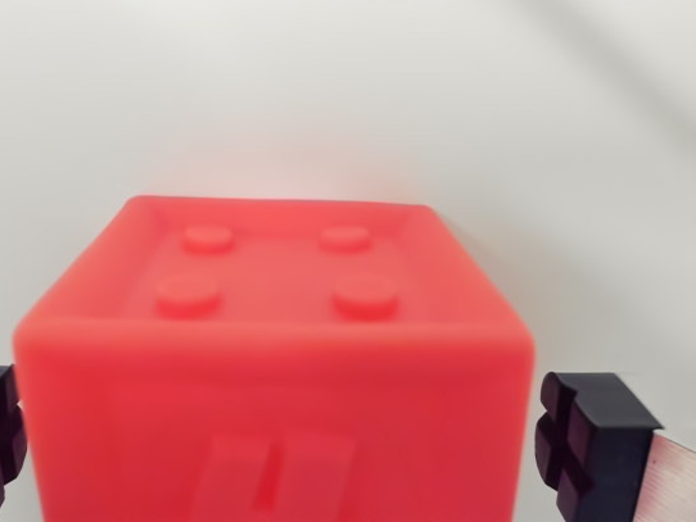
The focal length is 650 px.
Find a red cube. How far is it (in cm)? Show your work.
Pixel: (240, 361)
Endpoints: (17, 359), (532, 359)
Span in the image = 532 − 17 = 515 px
True span ≈ 5.4 cm
Depth = focal length × true span / span in the image = 650 × 5.4 / 515 = 6.8 cm
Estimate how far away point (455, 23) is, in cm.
10.3
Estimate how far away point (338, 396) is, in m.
0.071
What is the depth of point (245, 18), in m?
0.102
